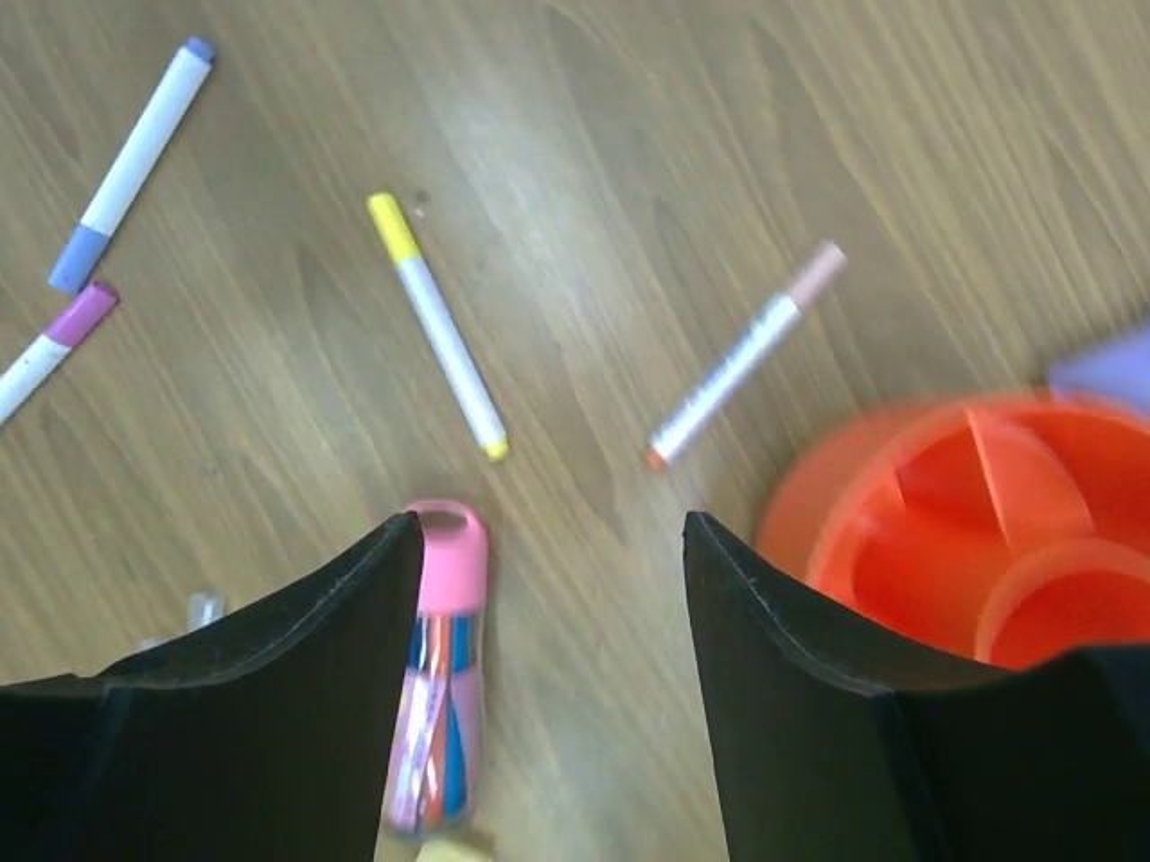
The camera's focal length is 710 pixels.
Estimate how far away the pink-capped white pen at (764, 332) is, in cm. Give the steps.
Actual size: about 12.3 cm
Opposite edges: (652, 465), (838, 246)
Apparent size = sqrt((838 - 652)^2 + (465 - 246)^2) = 287 px
Distance = focal length * actual size / apparent size = 710 * 12.3 / 287 = 30.4 cm
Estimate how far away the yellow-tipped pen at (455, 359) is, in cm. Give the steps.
Actual size: about 12.4 cm
Opposite edges: (377, 195), (502, 458)
Apparent size = sqrt((502 - 377)^2 + (458 - 195)^2) = 291 px
Distance = focal length * actual size / apparent size = 710 * 12.4 / 291 = 30.3 cm
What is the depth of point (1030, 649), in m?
0.230
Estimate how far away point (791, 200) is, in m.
0.307
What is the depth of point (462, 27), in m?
0.303
